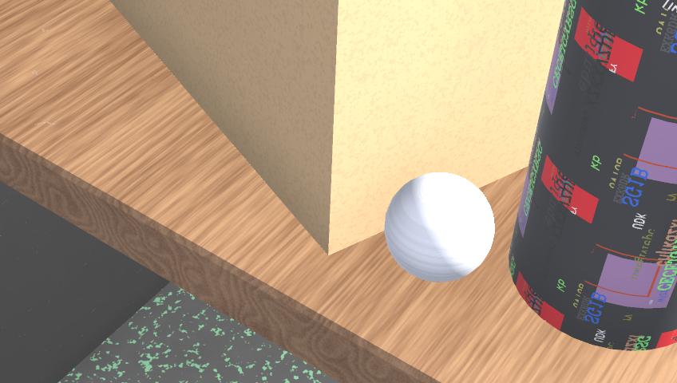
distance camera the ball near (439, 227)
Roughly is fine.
About 32 cm.

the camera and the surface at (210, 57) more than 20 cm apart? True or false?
True.

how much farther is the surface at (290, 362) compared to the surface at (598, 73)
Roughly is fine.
About 101 cm.

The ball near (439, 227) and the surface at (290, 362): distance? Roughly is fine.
About 98 cm.

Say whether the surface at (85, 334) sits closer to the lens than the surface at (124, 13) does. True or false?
False.

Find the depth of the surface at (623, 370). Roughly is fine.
About 32 cm.

